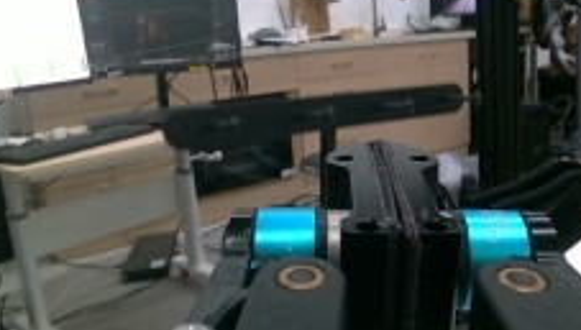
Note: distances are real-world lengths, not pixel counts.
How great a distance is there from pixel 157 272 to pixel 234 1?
1.072 meters

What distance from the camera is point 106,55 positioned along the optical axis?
1802 millimetres

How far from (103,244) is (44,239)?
34.79 inches

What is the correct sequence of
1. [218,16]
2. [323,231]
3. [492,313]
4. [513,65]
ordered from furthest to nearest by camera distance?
[218,16]
[513,65]
[323,231]
[492,313]

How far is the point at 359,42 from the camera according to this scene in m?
3.123

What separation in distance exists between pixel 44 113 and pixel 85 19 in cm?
70.3

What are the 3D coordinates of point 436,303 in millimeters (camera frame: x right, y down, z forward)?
(23, 21, 85)

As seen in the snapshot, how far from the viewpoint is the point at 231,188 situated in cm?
288.3

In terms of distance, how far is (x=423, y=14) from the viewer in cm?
390.8

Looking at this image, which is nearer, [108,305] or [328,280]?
[328,280]

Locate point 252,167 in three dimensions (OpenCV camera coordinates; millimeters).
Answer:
(-195, 14, 2919)

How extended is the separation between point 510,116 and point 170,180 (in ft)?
3.870

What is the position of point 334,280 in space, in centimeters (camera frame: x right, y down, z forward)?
(0.6, 1.5, 7.2)

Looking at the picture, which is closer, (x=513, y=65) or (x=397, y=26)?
(x=513, y=65)

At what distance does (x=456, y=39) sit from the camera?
11.580 feet

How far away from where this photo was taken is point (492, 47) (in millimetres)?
1397

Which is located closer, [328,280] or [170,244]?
[328,280]

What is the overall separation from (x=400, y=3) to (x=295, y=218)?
3.960 metres

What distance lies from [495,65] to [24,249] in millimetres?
1425

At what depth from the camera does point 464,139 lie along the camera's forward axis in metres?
3.734

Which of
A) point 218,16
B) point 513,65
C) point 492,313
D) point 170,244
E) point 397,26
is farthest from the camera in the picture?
point 397,26

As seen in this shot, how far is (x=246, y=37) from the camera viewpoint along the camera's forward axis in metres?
3.183

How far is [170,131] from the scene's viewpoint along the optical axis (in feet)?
1.083
